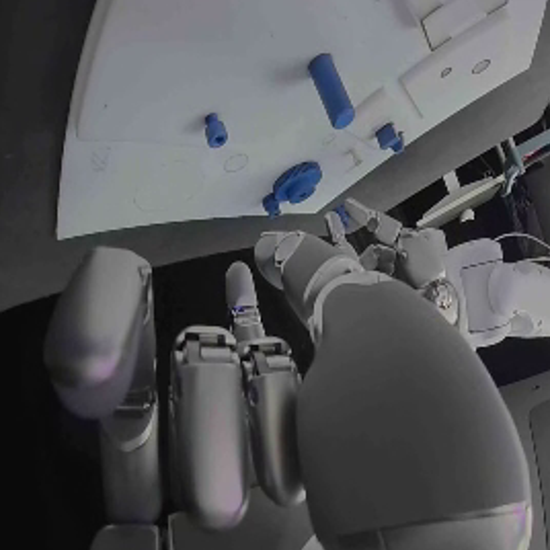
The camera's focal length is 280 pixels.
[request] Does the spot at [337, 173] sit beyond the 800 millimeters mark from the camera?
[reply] No
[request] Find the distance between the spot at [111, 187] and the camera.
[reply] 190 millimeters
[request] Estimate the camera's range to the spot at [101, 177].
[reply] 175 millimeters
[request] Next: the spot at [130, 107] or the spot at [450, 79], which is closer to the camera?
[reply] The spot at [130, 107]
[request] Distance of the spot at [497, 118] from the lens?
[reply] 371 millimeters
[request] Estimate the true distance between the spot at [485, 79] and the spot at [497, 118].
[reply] 214 millimeters
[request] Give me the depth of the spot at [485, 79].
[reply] 235 millimeters
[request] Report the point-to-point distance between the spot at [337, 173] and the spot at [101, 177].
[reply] 286 millimeters
